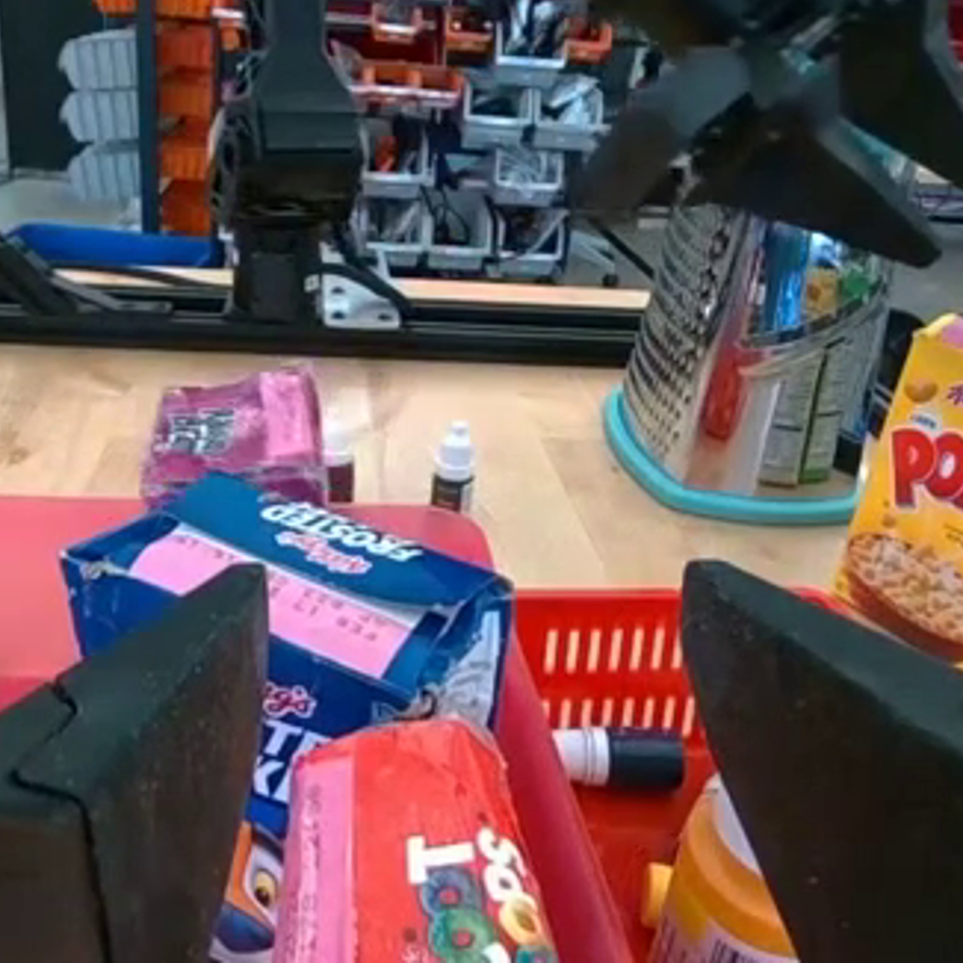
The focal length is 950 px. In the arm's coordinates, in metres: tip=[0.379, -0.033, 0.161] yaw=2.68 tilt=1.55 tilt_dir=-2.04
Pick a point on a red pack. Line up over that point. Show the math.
Red pack: pixel (412, 887)
Where the gripper would land: (450, 812)
Gap right in the image: about -0.005 m
Gap up in the image: about -0.009 m
Image right, in the arm's axes = (cos(yaw), sin(yaw)) = (cos(2.68), sin(2.68)) = (-0.895, 0.445)
Image up, in the arm's axes = (-sin(yaw), cos(yaw)) = (-0.445, -0.895)
Move = gap right * image right + gap up * image up = -0.005 * (-0.895, 0.445) + (-0.009) * (-0.445, -0.895) = (0.008, 0.006) m
Target = tip + move = (0.379, -0.033) + (0.008, 0.006) = (0.387, -0.027) m
Distance to move = sqrt(0.008^2 + 0.006^2) = 0.010 m
Lined up already (within 0.02 m)? 0.010 < 0.02, so yes
